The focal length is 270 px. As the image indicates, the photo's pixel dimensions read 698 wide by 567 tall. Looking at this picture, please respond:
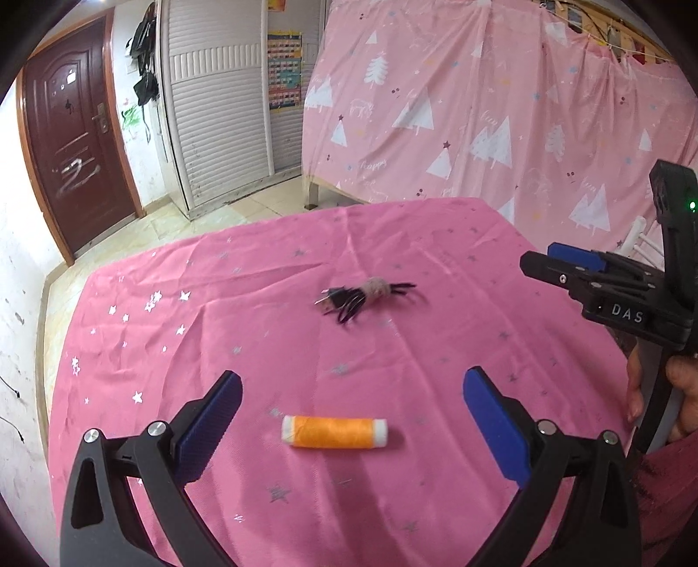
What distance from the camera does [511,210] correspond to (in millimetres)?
919

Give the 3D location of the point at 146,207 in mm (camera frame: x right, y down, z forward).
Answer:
(-1797, -794, 1756)

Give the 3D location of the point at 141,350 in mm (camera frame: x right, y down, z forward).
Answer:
(-171, 43, 167)

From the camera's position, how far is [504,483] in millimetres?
116

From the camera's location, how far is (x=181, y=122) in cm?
117.8

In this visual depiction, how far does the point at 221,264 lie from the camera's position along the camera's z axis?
24.0cm

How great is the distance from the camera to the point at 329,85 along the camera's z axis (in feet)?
3.718

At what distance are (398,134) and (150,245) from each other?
172.9 centimetres

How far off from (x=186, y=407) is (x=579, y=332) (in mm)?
325

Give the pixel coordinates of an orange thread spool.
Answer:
(335, 432)

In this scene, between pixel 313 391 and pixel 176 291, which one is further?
pixel 176 291

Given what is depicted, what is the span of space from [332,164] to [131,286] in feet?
4.629

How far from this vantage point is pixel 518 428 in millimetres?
64

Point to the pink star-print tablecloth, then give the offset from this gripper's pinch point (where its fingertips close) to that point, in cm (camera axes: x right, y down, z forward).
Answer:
[262,332], offset (-6.6, -0.9, 6.1)

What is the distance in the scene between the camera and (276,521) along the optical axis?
0.103 metres

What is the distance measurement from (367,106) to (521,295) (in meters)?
1.286

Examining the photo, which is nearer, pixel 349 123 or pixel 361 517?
pixel 361 517

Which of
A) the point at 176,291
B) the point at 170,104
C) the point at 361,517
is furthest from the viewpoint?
the point at 170,104

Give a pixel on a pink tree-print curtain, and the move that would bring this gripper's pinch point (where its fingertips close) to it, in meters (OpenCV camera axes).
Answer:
(502, 109), offset (0.617, -0.799, 0.628)

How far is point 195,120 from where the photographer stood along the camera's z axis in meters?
1.240

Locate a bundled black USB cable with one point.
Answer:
(364, 295)
